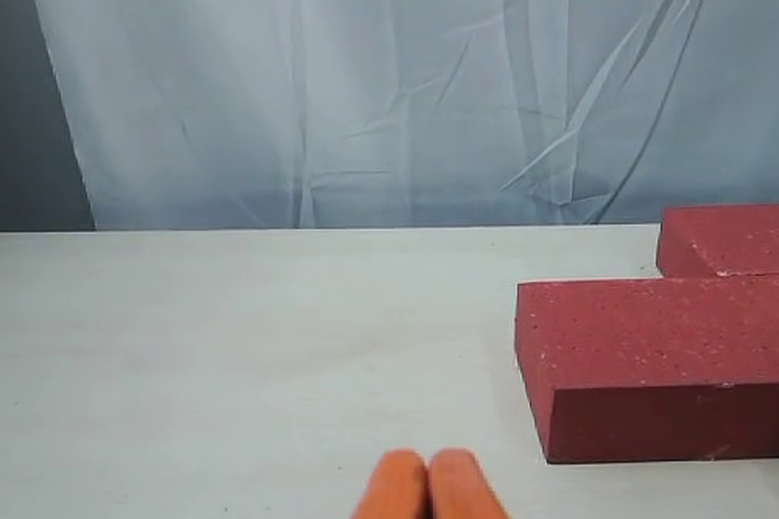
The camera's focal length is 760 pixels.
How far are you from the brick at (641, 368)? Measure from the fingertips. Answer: about 305 millimetres
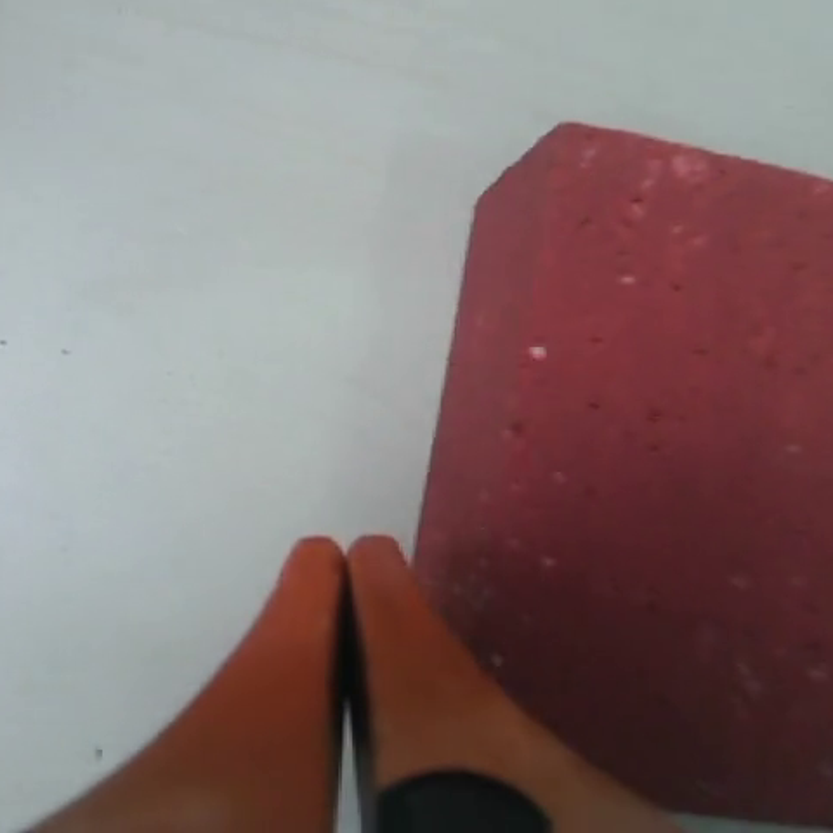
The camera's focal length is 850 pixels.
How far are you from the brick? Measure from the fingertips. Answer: about 64 millimetres
